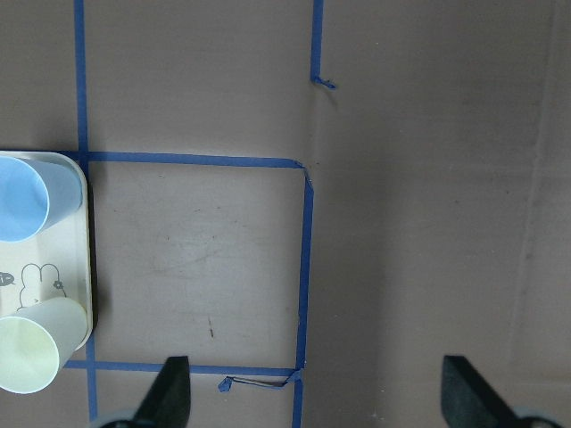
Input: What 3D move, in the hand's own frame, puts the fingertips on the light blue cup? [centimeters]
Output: left by 29 centimeters / up by 5 centimeters / forward by 29 centimeters
